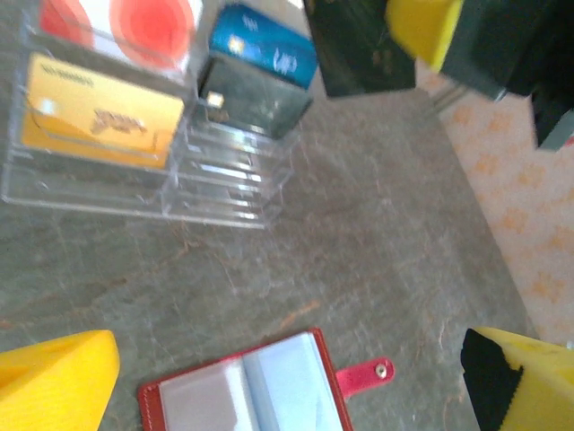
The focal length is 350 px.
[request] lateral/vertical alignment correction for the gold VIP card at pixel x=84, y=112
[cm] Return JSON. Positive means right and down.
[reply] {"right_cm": -12.4, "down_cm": -3.6}
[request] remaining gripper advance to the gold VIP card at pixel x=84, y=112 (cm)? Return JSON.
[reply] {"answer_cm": 14.9}
